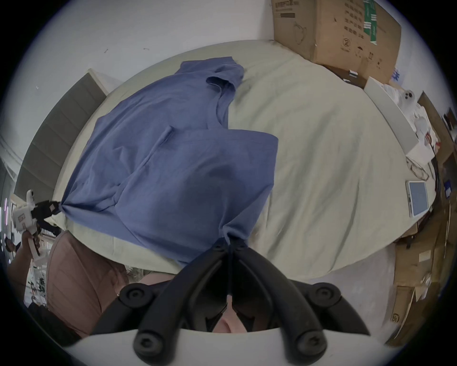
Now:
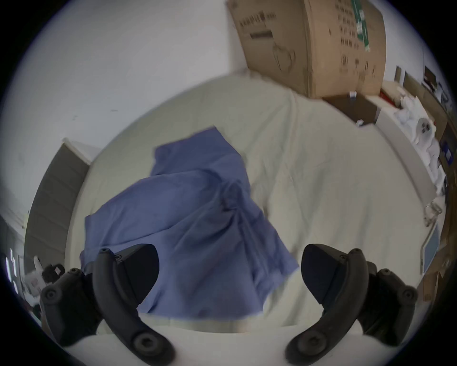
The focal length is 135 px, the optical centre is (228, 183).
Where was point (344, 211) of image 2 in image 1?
[312, 101]
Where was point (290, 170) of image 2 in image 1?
[276, 78]
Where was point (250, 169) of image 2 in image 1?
[249, 74]
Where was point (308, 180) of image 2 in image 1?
[288, 83]
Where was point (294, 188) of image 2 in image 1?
[276, 84]
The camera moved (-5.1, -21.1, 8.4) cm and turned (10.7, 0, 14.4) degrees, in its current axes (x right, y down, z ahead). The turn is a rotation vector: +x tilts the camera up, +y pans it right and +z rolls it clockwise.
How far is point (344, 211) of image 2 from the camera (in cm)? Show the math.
In image 1: (312, 101)
Lens distortion: too large to triangulate
Depth ~ 16.0 cm
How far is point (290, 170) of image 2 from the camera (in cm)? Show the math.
In image 1: (276, 78)
Lens distortion: too large to triangulate
Depth ~ 22.5 cm
